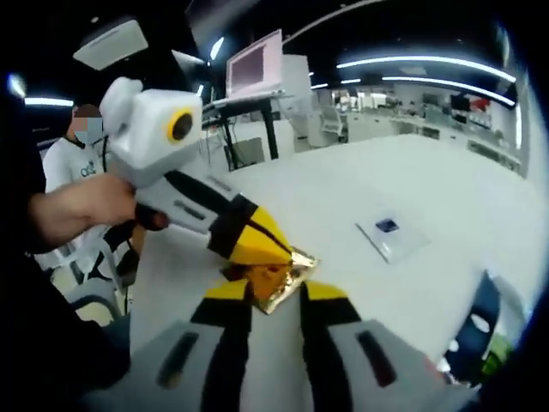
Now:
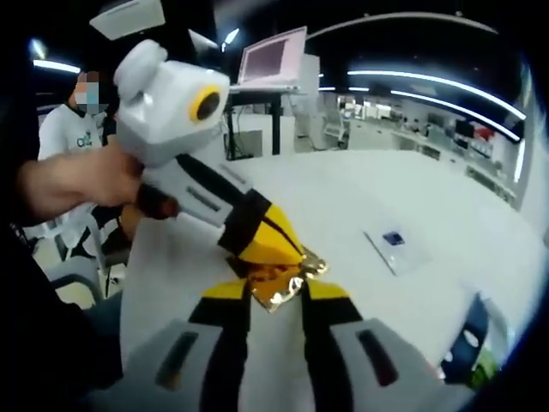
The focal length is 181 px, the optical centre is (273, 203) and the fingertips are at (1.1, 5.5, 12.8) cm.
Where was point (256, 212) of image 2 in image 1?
[241, 217]
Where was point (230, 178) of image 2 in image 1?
[216, 187]
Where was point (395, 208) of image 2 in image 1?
[390, 194]
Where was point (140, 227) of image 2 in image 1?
[145, 241]
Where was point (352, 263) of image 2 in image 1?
[343, 256]
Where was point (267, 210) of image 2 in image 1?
[252, 214]
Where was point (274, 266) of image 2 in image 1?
[265, 266]
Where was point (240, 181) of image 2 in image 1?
[226, 189]
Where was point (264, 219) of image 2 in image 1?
[249, 222]
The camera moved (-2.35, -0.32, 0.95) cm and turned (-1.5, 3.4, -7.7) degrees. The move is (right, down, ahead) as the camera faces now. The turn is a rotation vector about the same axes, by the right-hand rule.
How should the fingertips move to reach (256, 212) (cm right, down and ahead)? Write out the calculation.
In image 1: (241, 217)
Lens distortion: small
With the camera's turn undone = (241, 217) rotated by (1.5, -3.4, 7.7) degrees = (229, 207)
Shift in x = 229 - 256 = -27 px
Pixels from centre = 229 - 273 = -44 px
Depth = (focal length * move right - pixels from centre * move ahead) / shift = (181 * (-2.35) - (-44) * 0.95) / (-27) = (-425.35 - (-41.8)) / (-27) = -383.55 / (-27) = 14.2 cm
Right of the camera = (x - centre x) * depth / focal length = (256 - 273) * 14.2 / 181 = -1.3 cm
Down from the camera = (y - centre y) * depth / focal length = (212 - 203) * 14.2 / 181 = 0.7 cm
Offset = (right, down, depth) - fingertips = (-1.3, 0.7, 14.2) - (1.1, 5.5, 12.8) = (-2.4, -4.8, 1.4) cm
Would closing now pinch that exact spot? no
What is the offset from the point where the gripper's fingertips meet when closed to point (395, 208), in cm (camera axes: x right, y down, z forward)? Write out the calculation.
In image 1: (390, 194)
Lens distortion: too large to triangulate
Depth: about 22.4 cm
Right of the camera: about 18.1 cm
Down from the camera: about 0.6 cm
Offset = (right, down, depth) - fingertips = (18.1, 0.6, 22.4) - (1.1, 5.5, 12.8) = (17.0, -4.9, 9.6) cm
Would closing now pinch that exact spot? no
